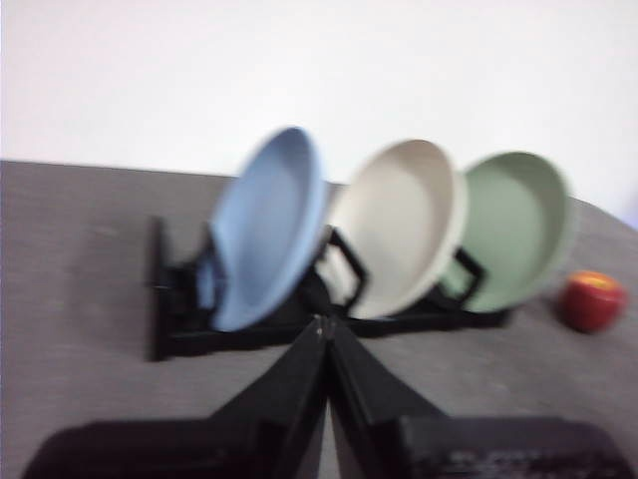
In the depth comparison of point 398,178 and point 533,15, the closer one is point 398,178.
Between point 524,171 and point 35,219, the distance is 56 cm.
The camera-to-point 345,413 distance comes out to 9 cm.
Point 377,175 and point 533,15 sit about 49 cm from each other.
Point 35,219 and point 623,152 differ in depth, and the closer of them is point 35,219.
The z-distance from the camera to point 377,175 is 53 cm.
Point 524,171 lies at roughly 53 cm from the camera.
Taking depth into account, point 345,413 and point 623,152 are 116 cm apart.
